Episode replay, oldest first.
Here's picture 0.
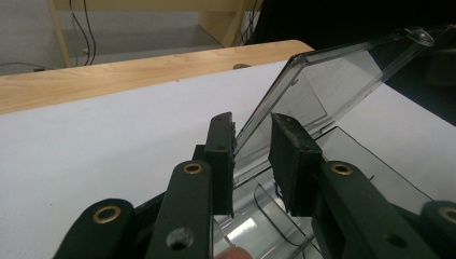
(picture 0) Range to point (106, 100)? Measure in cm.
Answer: 27.4 cm from the camera.
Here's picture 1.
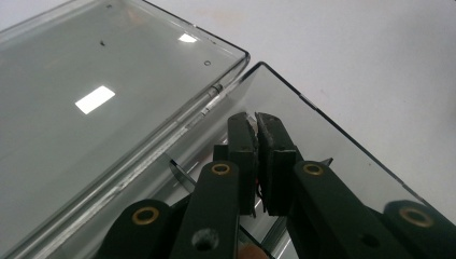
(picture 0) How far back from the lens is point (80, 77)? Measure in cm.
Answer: About 32.2 cm from the camera.
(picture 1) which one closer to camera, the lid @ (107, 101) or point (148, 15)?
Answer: Going with the lid @ (107, 101).
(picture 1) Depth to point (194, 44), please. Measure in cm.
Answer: It's 16.4 cm away.
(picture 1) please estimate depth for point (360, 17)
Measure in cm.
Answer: That's 21.5 cm.
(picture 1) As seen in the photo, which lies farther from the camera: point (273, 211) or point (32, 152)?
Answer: Looks like point (32, 152).
